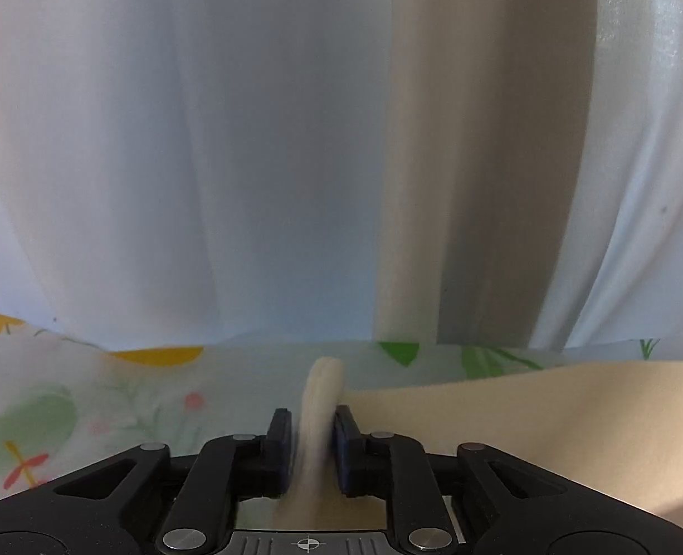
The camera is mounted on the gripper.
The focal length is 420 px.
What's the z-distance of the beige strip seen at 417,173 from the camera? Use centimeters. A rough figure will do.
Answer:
approx. 17 centimeters
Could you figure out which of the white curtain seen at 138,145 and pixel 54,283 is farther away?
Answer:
pixel 54,283
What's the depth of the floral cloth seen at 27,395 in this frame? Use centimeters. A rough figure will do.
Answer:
approx. 17 centimeters
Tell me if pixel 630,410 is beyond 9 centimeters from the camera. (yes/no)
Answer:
yes
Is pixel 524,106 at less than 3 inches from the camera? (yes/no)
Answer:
no
